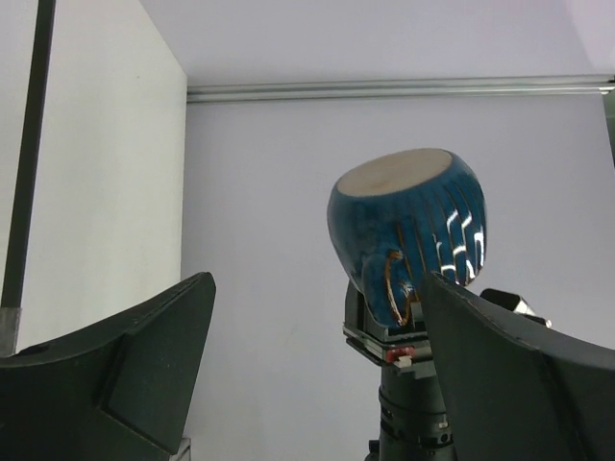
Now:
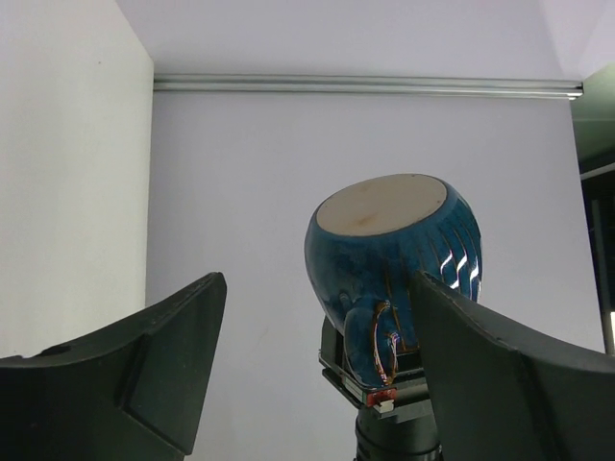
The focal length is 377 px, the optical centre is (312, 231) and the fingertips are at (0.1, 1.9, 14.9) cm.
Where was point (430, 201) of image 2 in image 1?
[437, 165]
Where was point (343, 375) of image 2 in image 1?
[365, 338]
